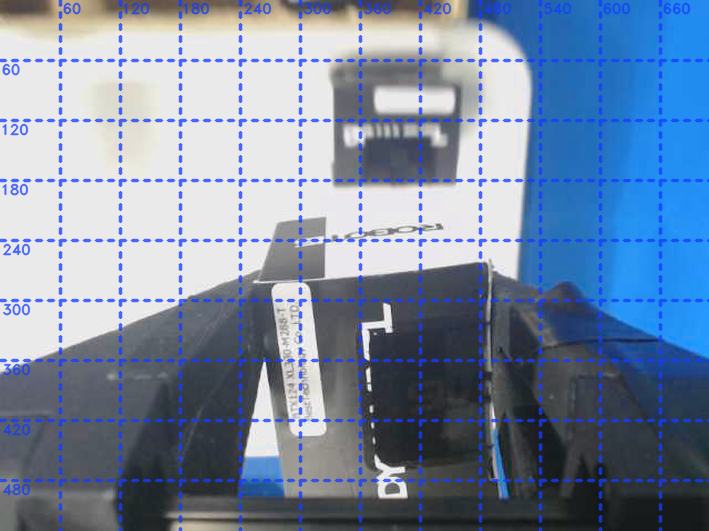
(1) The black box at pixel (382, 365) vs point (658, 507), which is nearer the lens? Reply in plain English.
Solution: That would be point (658, 507).
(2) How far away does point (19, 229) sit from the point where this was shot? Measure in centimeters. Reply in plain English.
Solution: 37.3 centimetres from the camera.
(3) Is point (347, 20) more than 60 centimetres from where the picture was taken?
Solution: No
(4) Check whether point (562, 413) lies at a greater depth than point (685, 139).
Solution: No
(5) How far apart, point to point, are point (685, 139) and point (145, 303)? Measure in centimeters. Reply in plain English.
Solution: My estimate is 29.9 centimetres.
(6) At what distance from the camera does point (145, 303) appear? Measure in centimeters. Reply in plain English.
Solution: Maybe 39.3 centimetres.
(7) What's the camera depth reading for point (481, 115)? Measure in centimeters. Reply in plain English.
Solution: Estimated at 34.3 centimetres.
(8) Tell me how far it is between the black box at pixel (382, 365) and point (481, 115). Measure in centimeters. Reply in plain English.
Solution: About 22.6 centimetres.
